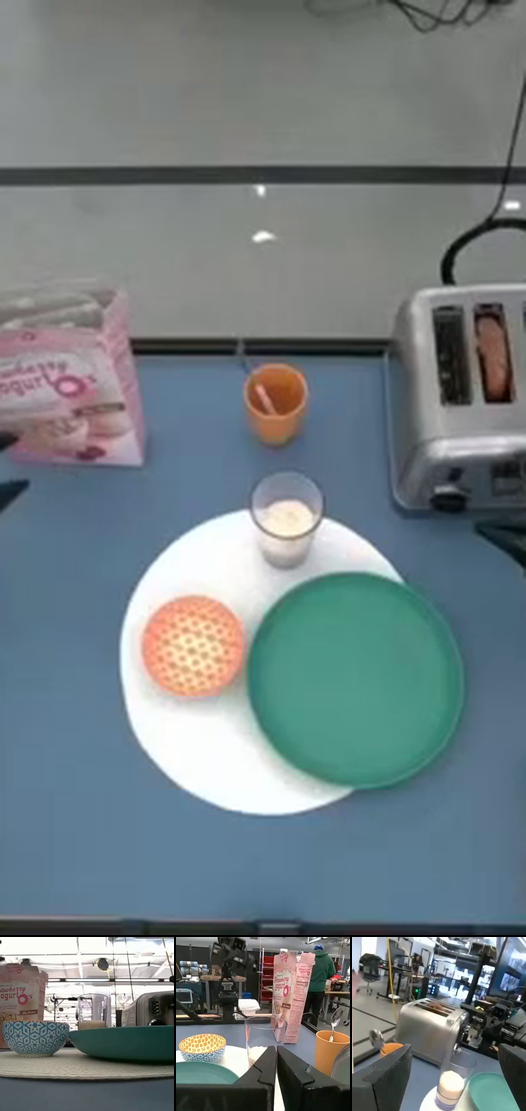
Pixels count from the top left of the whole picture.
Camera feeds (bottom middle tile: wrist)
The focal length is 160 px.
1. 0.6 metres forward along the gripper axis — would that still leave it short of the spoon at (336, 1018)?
no
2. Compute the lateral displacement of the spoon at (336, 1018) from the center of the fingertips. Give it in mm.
181 right
